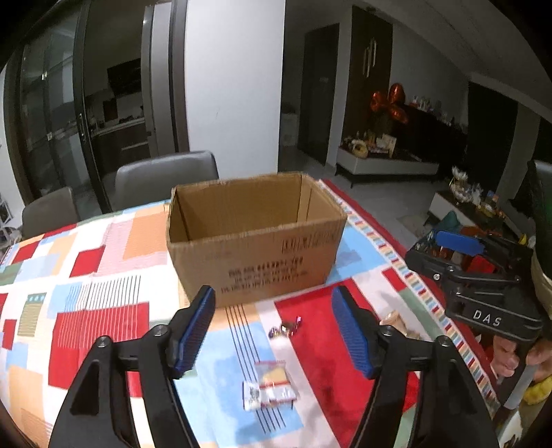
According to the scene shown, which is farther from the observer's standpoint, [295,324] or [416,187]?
[416,187]

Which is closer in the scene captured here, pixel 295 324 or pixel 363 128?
pixel 295 324

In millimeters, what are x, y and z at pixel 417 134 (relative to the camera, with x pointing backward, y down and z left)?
(-2336, -1479, -2122)

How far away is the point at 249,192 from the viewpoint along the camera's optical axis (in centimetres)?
36.5

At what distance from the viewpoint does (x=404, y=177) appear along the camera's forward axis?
103.58 inches

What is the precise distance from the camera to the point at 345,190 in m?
2.264

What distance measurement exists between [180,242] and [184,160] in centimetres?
42.2

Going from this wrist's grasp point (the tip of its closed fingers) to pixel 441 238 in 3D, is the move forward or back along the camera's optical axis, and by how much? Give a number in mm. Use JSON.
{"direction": "forward", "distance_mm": 39}

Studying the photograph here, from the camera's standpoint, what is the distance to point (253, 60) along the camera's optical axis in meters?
0.941

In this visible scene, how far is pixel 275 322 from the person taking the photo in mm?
309

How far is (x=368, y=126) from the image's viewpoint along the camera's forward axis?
7.297 feet

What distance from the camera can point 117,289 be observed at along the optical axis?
32.2 centimetres

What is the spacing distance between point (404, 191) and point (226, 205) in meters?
2.753

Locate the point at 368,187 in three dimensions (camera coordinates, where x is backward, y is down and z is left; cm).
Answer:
(-237.2, -57.8, -115.9)

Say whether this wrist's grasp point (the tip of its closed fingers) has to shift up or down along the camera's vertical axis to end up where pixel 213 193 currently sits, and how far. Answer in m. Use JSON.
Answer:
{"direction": "up", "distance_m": 0.104}

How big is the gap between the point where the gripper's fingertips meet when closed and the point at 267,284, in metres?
0.183

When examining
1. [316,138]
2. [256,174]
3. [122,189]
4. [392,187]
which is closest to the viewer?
[122,189]

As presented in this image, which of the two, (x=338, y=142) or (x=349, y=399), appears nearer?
(x=349, y=399)

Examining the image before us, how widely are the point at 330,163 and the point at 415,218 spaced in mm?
1327

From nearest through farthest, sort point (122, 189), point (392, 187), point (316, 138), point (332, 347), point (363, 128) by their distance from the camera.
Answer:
1. point (332, 347)
2. point (122, 189)
3. point (363, 128)
4. point (392, 187)
5. point (316, 138)

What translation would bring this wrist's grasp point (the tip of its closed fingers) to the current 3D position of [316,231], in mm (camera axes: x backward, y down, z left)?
(-134, -39, -54)

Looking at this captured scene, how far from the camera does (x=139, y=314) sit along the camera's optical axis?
292mm

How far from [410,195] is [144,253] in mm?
2863

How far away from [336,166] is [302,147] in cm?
102.0

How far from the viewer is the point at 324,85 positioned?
228.7cm

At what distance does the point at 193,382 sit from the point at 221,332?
0.092 m

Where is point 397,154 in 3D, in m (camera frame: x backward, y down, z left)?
(-2.378, -1.085, -1.676)
